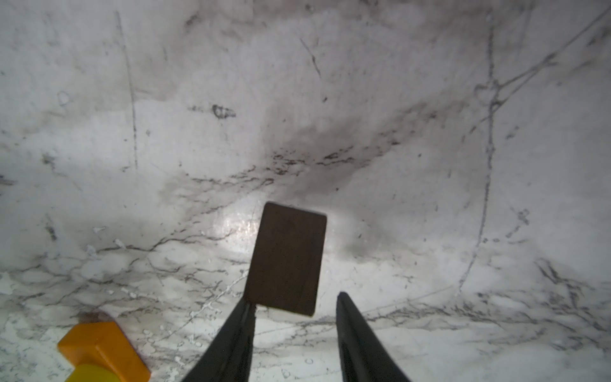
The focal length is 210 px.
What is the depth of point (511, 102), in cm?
7.6
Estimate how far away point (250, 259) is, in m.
0.11
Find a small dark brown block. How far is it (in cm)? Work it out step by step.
Pixel: (287, 255)
Endpoints: (254, 250), (320, 266)
Size in the image = sqrt((320 - 254)^2 + (266 - 250)^2) = 68 px
Actual size ≈ 2.8 cm
Distance = focal length * actual size / size in the image = 210 * 2.8 / 68 = 8.6 cm
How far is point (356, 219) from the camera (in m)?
0.10
